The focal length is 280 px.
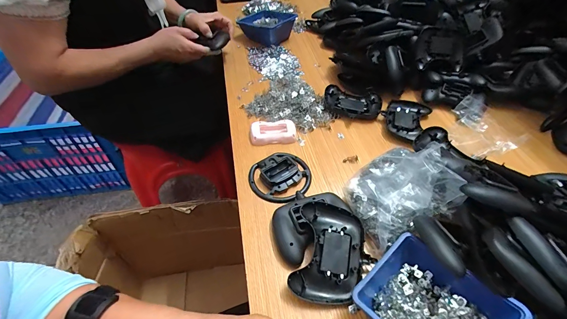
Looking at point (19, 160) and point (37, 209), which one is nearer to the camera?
point (19, 160)

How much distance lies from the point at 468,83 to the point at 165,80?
67.3 cm

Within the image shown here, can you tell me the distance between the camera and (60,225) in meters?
1.211

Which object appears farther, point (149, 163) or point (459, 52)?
point (149, 163)

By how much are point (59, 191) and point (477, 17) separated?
1.679 meters

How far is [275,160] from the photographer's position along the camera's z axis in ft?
1.570

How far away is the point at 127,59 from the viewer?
0.584 m

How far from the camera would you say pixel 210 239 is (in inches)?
37.01

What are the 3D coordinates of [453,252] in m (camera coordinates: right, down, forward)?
(0.197, 0.108, 0.322)

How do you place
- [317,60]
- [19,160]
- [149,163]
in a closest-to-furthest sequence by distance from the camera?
[317,60] → [149,163] → [19,160]

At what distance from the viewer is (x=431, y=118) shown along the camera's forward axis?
1.936 ft

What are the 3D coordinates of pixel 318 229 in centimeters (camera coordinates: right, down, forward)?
(4.8, 9.8, 38.4)

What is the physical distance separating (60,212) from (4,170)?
26.2 centimetres

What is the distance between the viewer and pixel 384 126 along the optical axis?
0.563 metres

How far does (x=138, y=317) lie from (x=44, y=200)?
138.8 cm

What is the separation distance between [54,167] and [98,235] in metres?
0.596

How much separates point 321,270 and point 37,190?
4.743 ft

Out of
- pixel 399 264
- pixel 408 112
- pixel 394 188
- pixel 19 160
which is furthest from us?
pixel 19 160

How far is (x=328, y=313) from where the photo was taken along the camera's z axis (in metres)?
0.339

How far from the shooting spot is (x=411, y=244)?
0.359m

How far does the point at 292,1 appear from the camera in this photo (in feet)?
3.417

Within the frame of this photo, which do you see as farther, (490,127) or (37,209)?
(37,209)

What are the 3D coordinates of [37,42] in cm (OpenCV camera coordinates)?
(-41.2, -19.6, 46.4)
